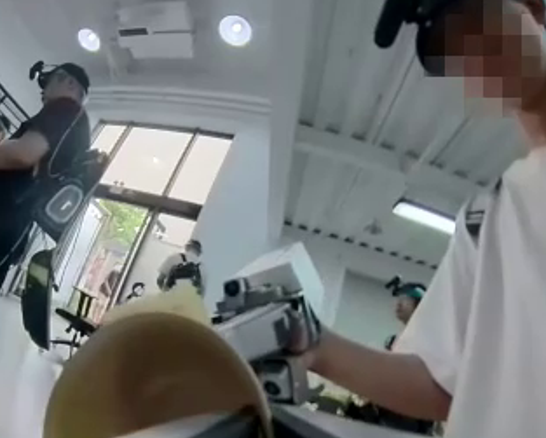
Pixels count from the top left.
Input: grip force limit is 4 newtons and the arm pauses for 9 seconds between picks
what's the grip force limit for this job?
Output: the grip force limit is 4 newtons.
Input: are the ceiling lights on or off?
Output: they're switched on
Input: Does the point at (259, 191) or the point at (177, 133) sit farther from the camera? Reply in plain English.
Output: Measured from the camera, the farther of the point at (259, 191) and the point at (177, 133) is the point at (177, 133).
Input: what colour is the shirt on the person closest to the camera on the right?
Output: white or off-white
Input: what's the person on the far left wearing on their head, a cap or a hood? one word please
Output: cap
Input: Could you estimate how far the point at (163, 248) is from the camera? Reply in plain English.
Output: The distance from the camera to the point at (163, 248) is 4.24 m.
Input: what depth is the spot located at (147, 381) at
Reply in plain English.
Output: The spot located at (147, 381) has a depth from the camera of 0.11 m.
